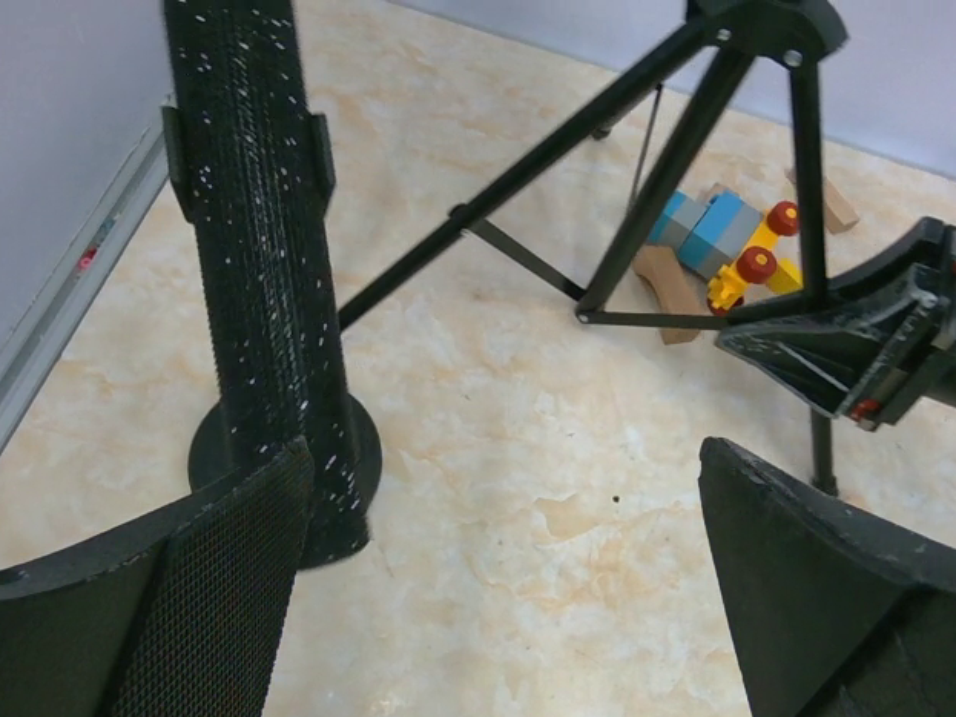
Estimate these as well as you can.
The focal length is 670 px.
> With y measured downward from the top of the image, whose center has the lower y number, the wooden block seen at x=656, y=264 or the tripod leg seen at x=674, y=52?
the tripod leg
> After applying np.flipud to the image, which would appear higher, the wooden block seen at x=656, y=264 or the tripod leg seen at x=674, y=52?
the wooden block
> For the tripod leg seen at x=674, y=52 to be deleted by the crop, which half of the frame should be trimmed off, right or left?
right
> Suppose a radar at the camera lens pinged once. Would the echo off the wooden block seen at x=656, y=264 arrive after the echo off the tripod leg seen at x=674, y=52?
yes
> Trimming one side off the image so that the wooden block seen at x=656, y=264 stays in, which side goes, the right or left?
left
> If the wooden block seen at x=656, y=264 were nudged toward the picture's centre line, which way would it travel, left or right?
left
